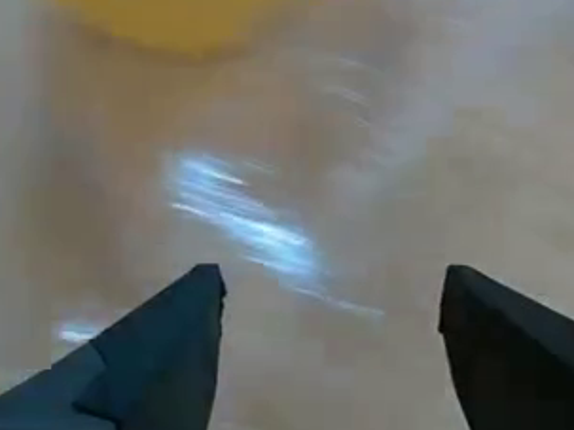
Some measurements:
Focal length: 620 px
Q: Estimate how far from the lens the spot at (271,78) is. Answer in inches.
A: around 6.0 inches
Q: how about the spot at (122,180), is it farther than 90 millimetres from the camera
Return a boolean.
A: true
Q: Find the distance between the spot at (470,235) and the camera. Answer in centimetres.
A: around 14.4 centimetres
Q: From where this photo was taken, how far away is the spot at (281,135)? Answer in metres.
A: around 0.150 metres
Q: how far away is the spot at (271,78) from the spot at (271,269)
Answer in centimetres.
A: around 4.8 centimetres
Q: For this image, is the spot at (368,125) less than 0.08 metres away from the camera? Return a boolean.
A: false
